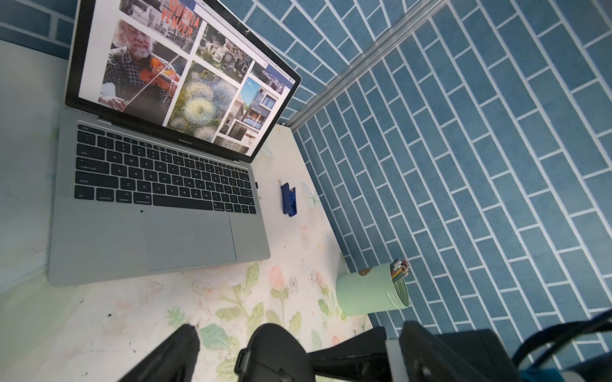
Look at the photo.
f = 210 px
Question: Depth reading at the spot at [341, 238]?
A: 41.3 cm B: 74.7 cm C: 22.8 cm
Answer: B

Question: Say which is more distant from the camera: the spot at [156, 335] or the spot at [332, 177].
A: the spot at [156, 335] B: the spot at [332, 177]
Answer: B

Question: From the camera, how far is the spot at [509, 140]?
A: 49.6 cm B: 92.3 cm
Answer: A

Question: 100 cm — is the spot at [364, 163] closer than that to the camera?
A: Yes B: No
Answer: A

